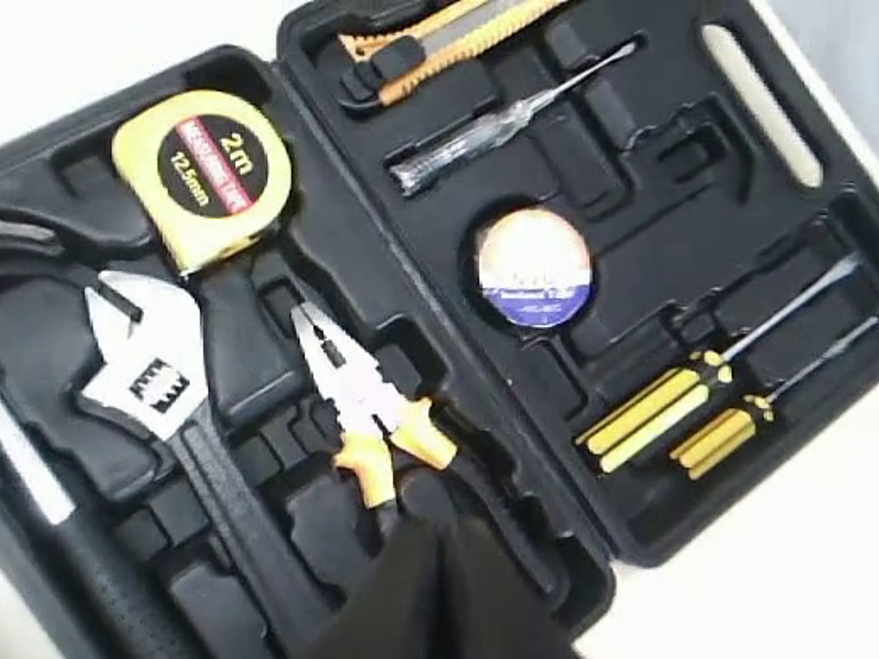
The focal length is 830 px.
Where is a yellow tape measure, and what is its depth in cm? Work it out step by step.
Pixel: (207, 165)
Endpoints: (166, 100), (252, 242)
Size in pixels = sqrt((252 - 166)^2 + (242 - 100)^2) = 166 px
Physical size: about 6.2 cm
Depth = focal length * physical size / size in pixels = 830 * 6.2 / 166 = 31.0 cm
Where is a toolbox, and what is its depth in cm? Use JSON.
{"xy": [712, 215], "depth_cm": 38.1}
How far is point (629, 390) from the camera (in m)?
0.366
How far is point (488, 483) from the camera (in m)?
0.340
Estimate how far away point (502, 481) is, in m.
0.340
